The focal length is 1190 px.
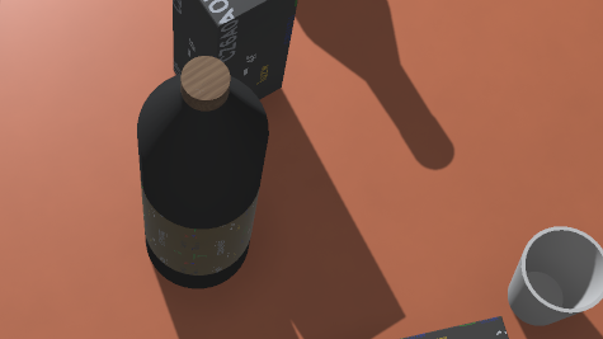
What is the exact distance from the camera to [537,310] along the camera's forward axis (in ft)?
3.130

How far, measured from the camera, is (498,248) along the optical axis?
1.030 metres

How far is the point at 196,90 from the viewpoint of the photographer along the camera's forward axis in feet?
2.347

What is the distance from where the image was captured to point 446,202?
1.041 meters

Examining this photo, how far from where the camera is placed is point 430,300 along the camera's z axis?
100.7 cm

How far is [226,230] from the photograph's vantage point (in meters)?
0.864
